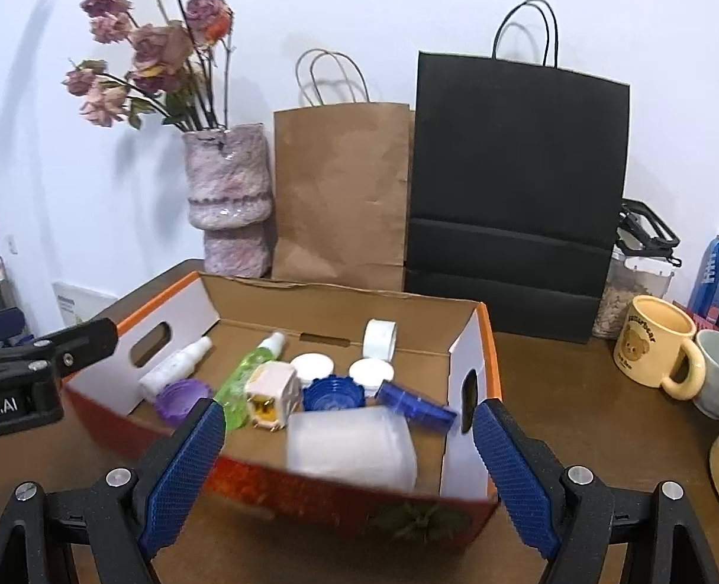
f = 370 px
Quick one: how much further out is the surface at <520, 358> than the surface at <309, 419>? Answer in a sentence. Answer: It's 13.6 cm deeper.
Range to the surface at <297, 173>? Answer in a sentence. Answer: That's 49.4 cm.
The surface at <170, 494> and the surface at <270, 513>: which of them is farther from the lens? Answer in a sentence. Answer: The surface at <270, 513> is the more distant one.
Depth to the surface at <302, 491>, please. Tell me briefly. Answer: Close to 17.6 cm.
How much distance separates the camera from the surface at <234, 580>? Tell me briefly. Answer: Roughly 16.0 cm.
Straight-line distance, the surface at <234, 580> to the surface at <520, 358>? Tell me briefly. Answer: Straight line: 35.2 cm.
